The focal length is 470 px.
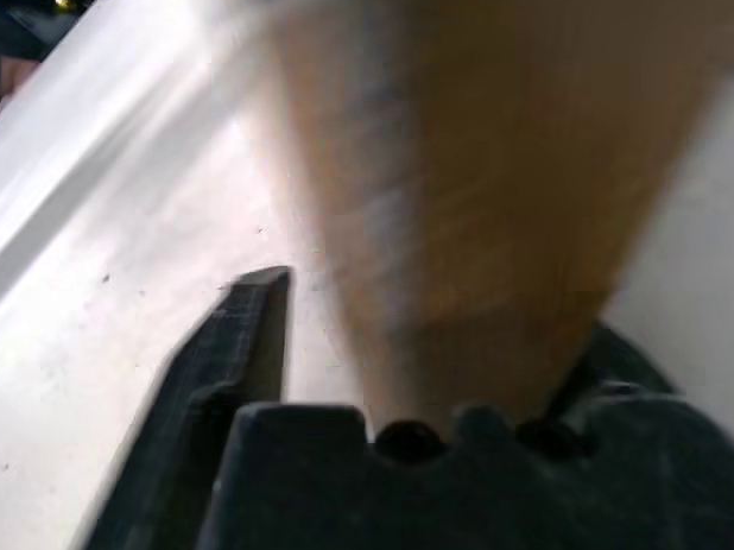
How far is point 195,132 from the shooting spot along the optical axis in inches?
9.60

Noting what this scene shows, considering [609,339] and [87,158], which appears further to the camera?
[87,158]

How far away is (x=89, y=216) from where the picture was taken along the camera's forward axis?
0.262m

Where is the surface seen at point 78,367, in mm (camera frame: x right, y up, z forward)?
(-118, -38, 188)

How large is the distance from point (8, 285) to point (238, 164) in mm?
176

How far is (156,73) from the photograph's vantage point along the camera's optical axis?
1.027 ft

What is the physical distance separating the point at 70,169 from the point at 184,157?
0.444ft

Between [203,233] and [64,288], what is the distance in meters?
0.095

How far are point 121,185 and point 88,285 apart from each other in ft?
0.224

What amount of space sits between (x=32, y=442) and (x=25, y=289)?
11.6cm

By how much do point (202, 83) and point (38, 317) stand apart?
0.503 feet

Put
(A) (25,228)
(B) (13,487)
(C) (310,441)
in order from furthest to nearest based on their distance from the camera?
(A) (25,228) → (B) (13,487) → (C) (310,441)

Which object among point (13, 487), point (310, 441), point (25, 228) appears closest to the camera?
point (310, 441)

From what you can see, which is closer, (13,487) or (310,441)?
(310,441)

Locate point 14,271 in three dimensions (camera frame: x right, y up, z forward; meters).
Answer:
(-0.213, 0.002, 0.276)

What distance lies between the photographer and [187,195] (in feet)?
0.710

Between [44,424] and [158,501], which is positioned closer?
[158,501]

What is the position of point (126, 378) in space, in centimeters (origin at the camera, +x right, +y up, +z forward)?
(-8.8, -3.8, 16.8)

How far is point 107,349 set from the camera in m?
0.184

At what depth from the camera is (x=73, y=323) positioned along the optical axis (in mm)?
209

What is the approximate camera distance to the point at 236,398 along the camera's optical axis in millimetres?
64

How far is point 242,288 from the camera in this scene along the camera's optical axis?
0.274 feet

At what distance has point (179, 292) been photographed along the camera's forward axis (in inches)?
7.09
